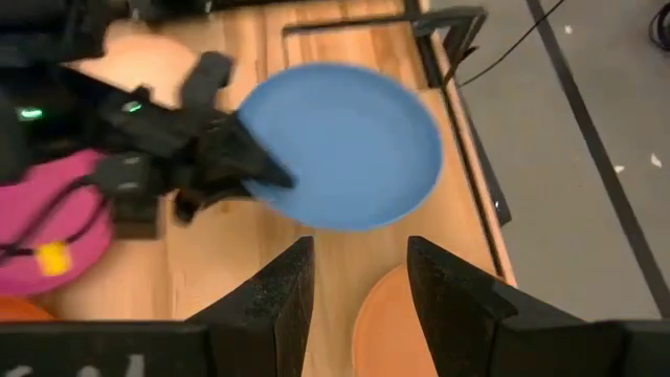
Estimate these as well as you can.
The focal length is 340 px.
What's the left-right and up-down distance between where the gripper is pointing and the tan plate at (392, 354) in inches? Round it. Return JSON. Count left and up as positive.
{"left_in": -2, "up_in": -8}
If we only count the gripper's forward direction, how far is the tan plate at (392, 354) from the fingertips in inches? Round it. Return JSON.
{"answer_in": 6}
